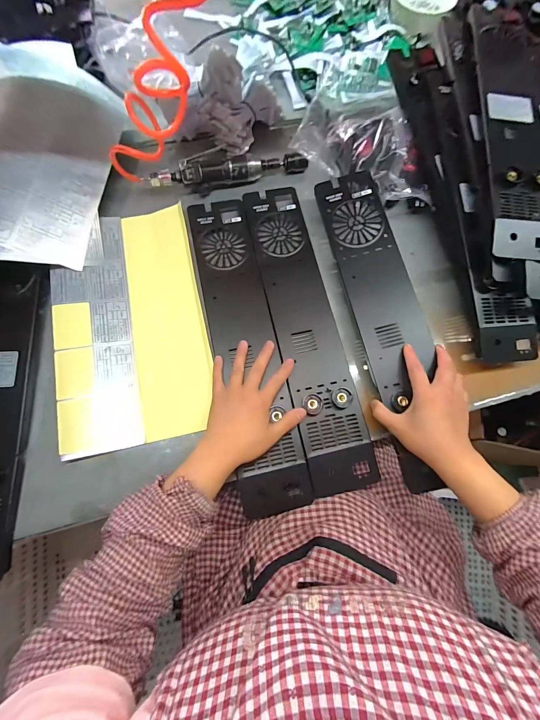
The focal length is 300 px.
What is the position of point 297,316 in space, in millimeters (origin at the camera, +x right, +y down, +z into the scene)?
(43, -69, 469)

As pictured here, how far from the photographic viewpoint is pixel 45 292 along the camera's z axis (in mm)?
453

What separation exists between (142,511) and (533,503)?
0.409 meters

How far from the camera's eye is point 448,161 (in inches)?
19.21

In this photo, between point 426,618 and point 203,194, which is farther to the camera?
point 203,194

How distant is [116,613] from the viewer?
10.68 inches

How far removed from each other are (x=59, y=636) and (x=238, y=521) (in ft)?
0.821

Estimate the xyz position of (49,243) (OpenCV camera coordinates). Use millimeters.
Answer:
(-324, -171, 437)

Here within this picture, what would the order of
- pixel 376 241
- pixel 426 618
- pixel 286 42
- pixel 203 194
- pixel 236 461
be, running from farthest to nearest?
1. pixel 286 42
2. pixel 203 194
3. pixel 376 241
4. pixel 236 461
5. pixel 426 618

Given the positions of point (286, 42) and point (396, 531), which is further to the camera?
point (286, 42)

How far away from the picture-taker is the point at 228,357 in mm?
441

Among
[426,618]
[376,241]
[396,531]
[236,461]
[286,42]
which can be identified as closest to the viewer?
[426,618]

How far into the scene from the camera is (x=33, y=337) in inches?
17.24

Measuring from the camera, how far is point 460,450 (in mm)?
351

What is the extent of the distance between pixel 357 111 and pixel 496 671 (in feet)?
2.561

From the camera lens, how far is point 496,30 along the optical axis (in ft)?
1.748

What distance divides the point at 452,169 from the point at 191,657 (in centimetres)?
69.9

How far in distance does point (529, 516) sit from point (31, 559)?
1325mm

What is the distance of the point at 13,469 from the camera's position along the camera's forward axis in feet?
1.280

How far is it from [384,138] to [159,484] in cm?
61.1

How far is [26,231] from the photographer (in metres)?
0.421

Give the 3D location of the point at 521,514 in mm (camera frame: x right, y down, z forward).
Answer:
(255, 157, 302)

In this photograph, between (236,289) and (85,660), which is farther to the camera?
(236,289)
